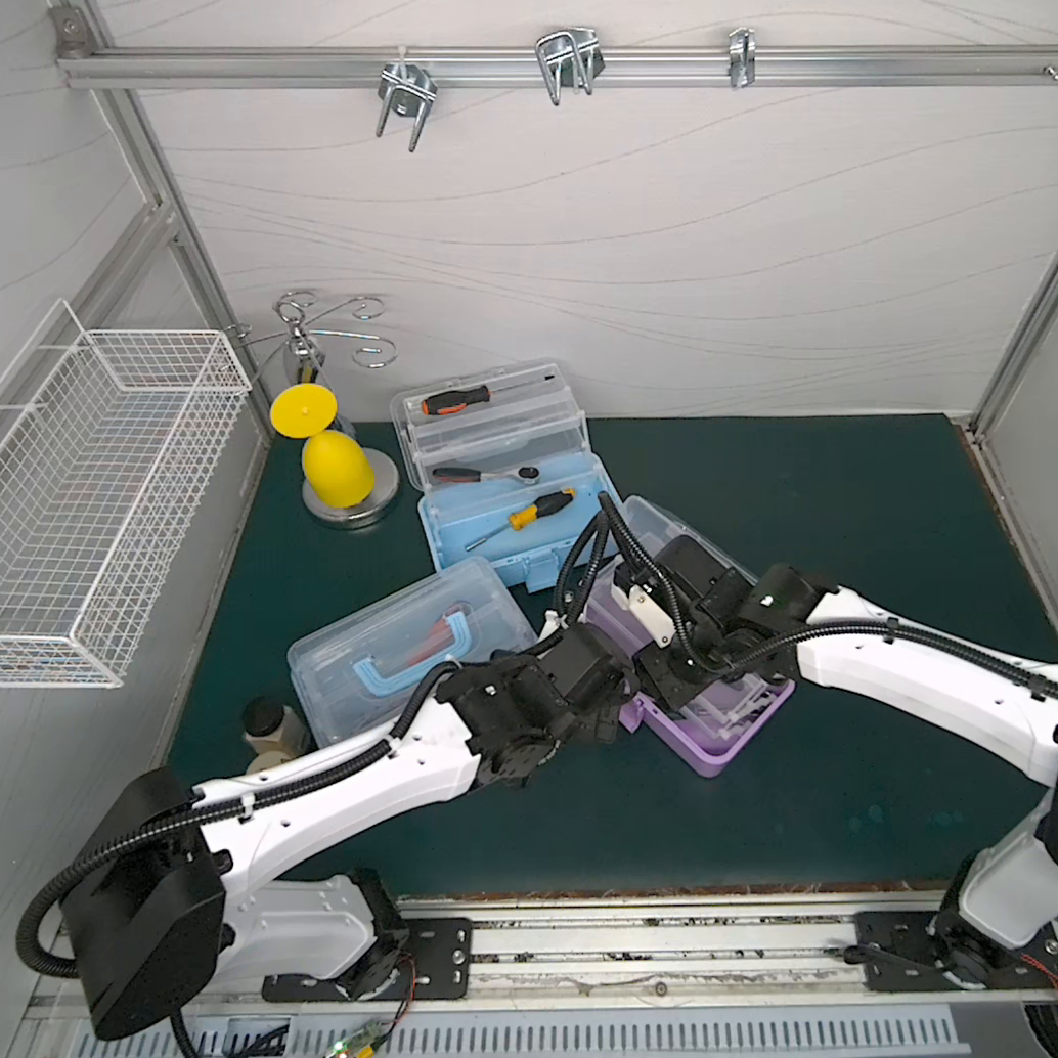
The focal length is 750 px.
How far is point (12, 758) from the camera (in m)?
0.703
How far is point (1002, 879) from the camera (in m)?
0.590
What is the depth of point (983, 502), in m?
1.162
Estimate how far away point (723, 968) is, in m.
0.745
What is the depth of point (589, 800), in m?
0.900
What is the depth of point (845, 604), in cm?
56.9
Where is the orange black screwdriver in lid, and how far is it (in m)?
(440, 404), 1.041 m
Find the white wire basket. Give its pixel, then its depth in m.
(46, 537), 0.698 m
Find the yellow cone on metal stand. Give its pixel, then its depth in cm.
(344, 481), 96.4 cm
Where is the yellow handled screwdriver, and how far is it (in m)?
(543, 505), 1.090 m
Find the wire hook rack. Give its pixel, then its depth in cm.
(306, 335), 91.8 cm
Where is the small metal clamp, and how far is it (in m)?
(742, 65), 0.796 m
